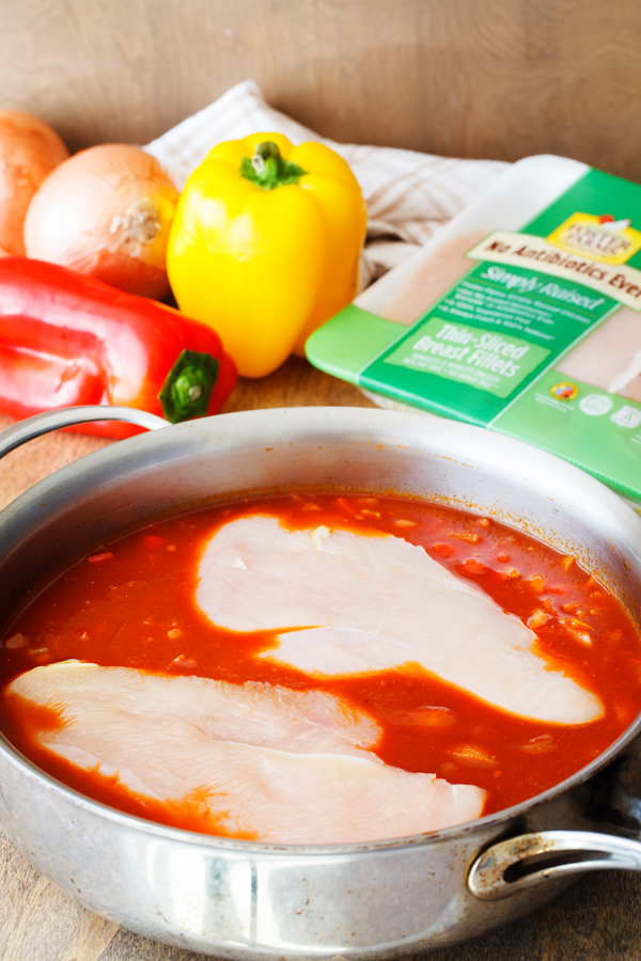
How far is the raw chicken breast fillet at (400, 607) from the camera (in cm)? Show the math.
Edge pixels: (202, 612), (592, 694)
True size ≈ 16.2 cm
Size in pixels = √((592 - 202)² + (694 - 612)²) = 399 px
Focal length ≈ 2740 px
Distance from the camera = focal length × true size / size in pixels = 2740 × 16.2 / 399 = 111.2 cm
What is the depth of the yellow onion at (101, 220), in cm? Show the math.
Edge pixels: (129, 144), (129, 292)
True size ≈ 7.1 cm
Size in pixels = 292 - 144 = 148 px
Distance from the camera = focal length × true size / size in pixels = 2740 × 7.1 / 148 = 131.4 cm
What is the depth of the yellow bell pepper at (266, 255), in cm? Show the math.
Edge pixels: (263, 133), (263, 376)
True size ≈ 11.4 cm
Size in pixels = 376 - 133 = 243 px
Distance from the camera = focal length × true size / size in pixels = 2740 × 11.4 / 243 = 128.5 cm
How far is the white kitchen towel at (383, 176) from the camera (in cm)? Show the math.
Edge pixels: (150, 141), (436, 233)
True size ≈ 15.0 cm
Size in pixels = √((436 - 150)² + (233 - 141)²) = 300 px
Distance from the camera = focal length × true size / size in pixels = 2740 × 15.0 / 300 = 137.0 cm
